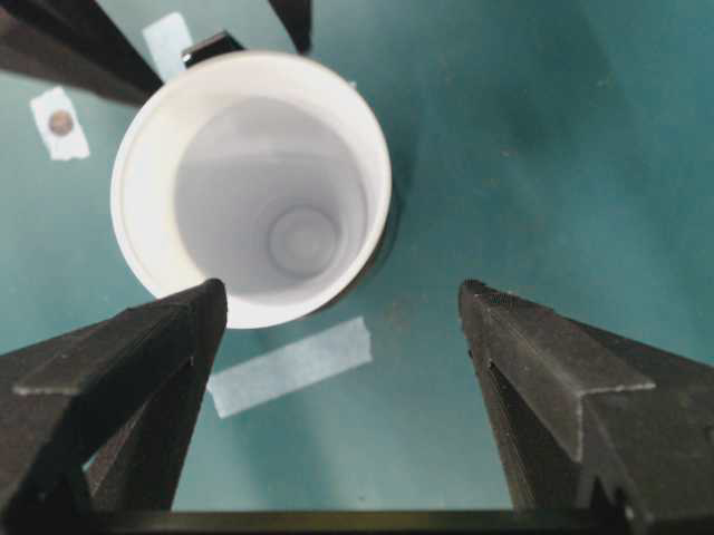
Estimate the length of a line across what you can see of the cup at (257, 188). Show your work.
Physical span ≈ 7.7 cm
Opposite edges: (126, 133), (380, 239)
Apparent span = √((380 - 126)² + (239 - 133)²) = 275 px
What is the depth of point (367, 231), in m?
0.206
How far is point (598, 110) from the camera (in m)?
0.268
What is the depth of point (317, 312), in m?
0.274
